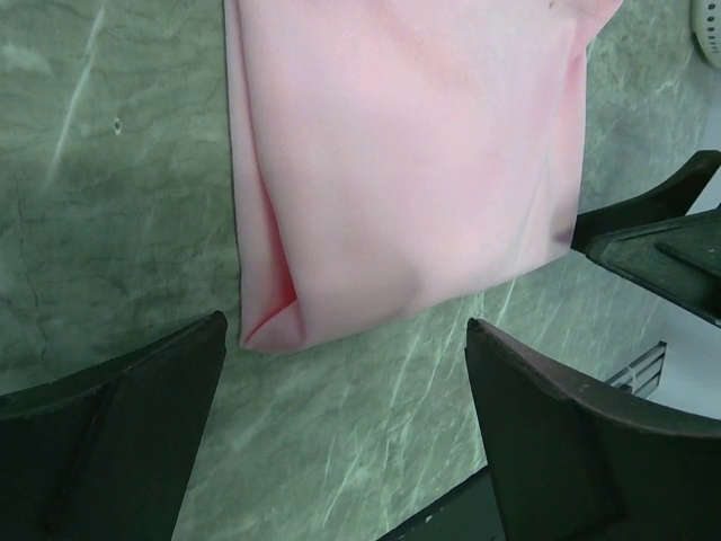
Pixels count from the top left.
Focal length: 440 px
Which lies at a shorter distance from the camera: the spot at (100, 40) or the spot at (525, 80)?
The spot at (100, 40).
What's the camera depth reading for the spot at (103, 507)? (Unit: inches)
3.2 inches.
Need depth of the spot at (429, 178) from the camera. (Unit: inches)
7.1 inches.
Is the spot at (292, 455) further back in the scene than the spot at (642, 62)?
No.
